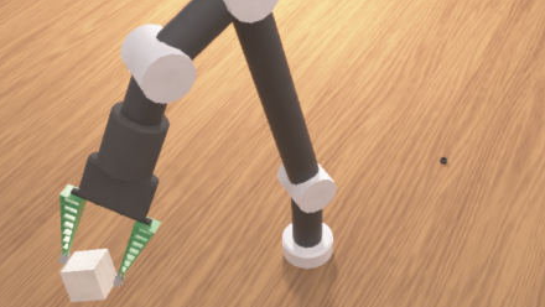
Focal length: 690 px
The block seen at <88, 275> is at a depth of 91.7 centimetres.
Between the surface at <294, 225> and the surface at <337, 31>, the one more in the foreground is the surface at <294, 225>.
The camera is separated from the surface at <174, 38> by 76.9 centimetres.
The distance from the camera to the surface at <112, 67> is 157.8 centimetres.
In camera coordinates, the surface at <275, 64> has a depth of 84.9 centimetres.
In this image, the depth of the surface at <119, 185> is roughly 86.1 centimetres.
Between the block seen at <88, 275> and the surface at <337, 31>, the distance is 94.5 centimetres.
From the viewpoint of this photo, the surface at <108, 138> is 81.9 centimetres away.
